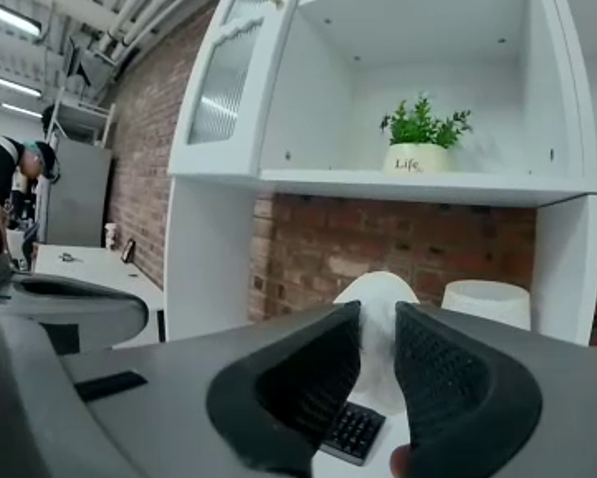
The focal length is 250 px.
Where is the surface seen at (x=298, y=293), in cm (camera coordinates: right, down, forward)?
(-0.3, 15.5, 73.8)

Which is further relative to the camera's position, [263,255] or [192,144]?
[263,255]

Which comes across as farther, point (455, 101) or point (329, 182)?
point (455, 101)

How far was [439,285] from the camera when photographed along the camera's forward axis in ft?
1.588

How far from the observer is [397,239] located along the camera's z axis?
53.9cm

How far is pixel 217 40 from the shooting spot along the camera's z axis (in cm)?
46.3

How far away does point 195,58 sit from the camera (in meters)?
1.256

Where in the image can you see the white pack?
[377,320]

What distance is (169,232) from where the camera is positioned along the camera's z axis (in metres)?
0.567

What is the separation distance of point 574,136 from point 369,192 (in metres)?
0.276

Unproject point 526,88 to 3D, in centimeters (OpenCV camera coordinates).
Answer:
(36.4, -24.1, 24.5)

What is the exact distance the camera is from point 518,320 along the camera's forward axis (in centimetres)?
21.9

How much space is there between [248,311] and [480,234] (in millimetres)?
748

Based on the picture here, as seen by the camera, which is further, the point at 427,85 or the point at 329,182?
the point at 427,85

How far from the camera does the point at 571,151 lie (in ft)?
0.410

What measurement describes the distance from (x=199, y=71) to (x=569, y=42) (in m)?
0.660

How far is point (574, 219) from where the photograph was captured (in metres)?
0.151

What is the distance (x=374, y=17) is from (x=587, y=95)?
37.1 cm
